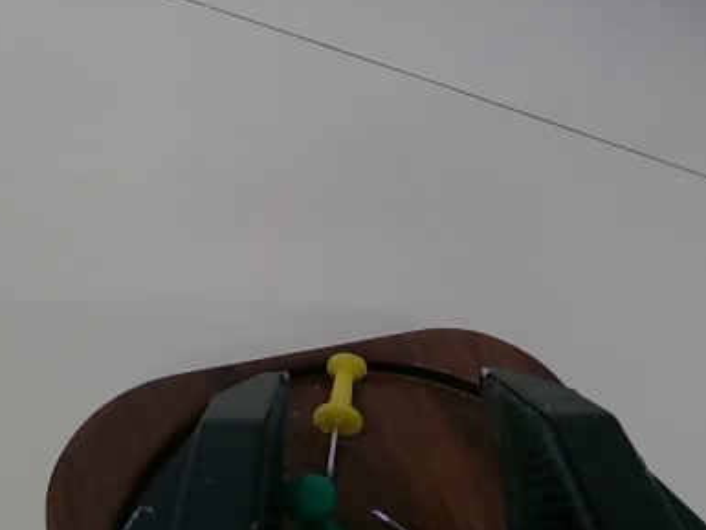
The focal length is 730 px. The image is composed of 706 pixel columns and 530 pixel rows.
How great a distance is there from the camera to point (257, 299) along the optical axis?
0.151 metres

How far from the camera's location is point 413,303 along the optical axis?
0.158 metres

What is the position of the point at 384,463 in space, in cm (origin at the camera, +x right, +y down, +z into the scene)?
(0.5, 3.5, 12.5)

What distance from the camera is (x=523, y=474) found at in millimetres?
80

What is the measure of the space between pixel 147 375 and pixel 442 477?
57 mm

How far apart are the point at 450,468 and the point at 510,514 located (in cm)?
4.0

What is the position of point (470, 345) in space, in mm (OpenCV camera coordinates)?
(23, 16, 144)

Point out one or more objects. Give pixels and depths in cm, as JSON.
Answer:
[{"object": "pushpins", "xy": [329, 523], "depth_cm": 11.0}, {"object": "tray", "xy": [114, 459], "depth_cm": 11.1}]

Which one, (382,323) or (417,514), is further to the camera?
(382,323)

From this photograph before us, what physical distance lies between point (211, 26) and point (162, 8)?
16 millimetres

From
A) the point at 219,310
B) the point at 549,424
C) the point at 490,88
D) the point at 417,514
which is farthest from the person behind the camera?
the point at 490,88

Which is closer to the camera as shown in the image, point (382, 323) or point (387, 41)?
point (382, 323)

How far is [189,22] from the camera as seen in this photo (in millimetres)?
216

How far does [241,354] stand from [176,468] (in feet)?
0.231

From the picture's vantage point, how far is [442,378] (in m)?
0.139

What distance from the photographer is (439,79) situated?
8.73 inches

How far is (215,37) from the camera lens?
0.702 ft

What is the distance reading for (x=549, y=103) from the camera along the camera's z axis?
8.87 inches
